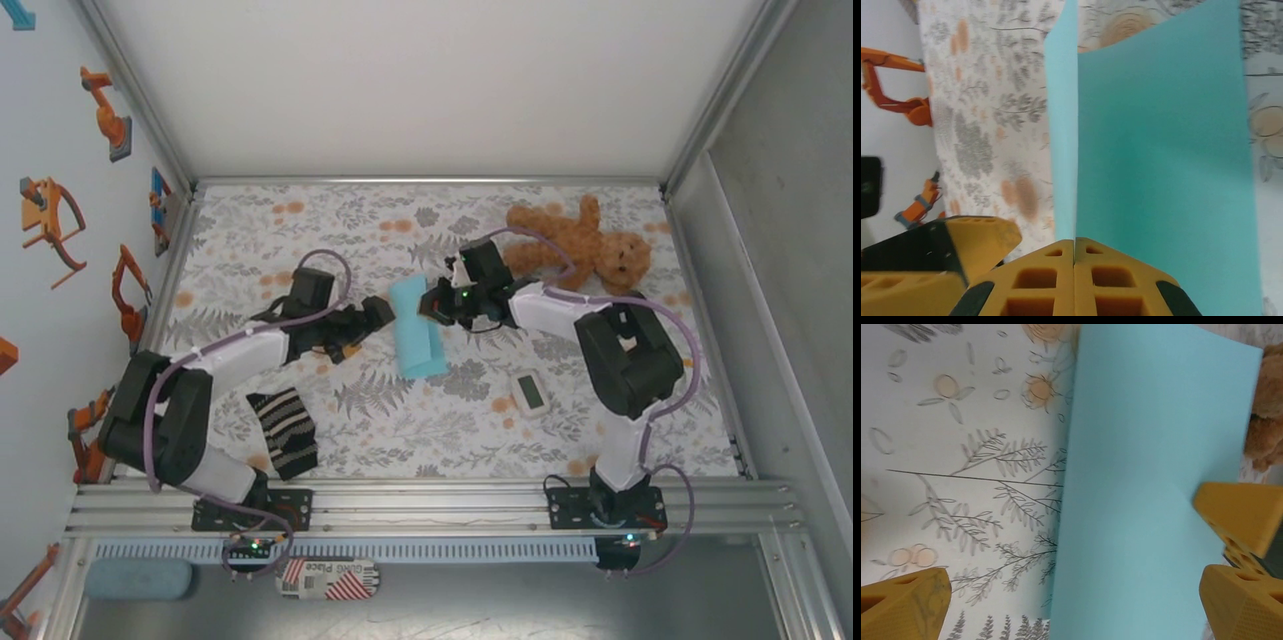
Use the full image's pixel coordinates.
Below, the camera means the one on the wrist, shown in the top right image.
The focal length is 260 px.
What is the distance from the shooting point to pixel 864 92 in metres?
0.50

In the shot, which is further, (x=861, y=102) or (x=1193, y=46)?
(x=861, y=102)

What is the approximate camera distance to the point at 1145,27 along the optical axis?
0.427 ft

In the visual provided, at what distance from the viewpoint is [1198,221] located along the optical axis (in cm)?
12.5

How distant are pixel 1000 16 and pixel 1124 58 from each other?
0.523 ft

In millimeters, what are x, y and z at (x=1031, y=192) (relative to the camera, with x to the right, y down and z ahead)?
(-40, 34, 250)

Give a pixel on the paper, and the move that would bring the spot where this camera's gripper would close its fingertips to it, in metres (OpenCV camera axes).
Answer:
[1164,151], offset (0.046, -0.037, 0.038)

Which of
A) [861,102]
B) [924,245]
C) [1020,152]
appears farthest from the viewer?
[861,102]

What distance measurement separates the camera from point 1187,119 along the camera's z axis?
0.12 metres

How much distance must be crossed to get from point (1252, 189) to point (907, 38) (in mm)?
648

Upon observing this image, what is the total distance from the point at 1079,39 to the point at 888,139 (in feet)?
1.76

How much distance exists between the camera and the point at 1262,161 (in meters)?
0.10

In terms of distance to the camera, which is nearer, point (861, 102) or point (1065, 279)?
point (1065, 279)

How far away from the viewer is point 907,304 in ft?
0.33

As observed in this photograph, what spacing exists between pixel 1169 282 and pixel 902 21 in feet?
2.18

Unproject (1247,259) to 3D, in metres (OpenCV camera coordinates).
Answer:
(0.076, 0.044, 0.111)

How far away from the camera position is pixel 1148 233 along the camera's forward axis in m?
0.15

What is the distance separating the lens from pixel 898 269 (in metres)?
0.18
